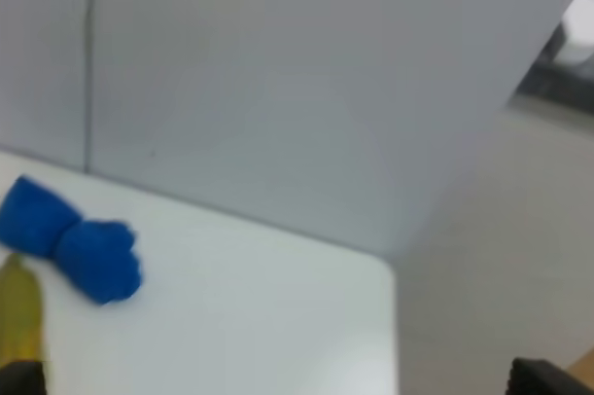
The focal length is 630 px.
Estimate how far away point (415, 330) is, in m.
1.11
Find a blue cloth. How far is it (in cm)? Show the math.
Pixel: (36, 223)
Edges: (5, 197), (140, 281)
Apparent span = √((140 - 5)² + (281 - 197)²) = 159 px
Real span ≈ 16.9 cm
Distance = focal length · real span / apparent span = 630 · 16.9 / 159 = 67.0 cm
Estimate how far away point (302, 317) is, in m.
0.73
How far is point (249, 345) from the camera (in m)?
0.69
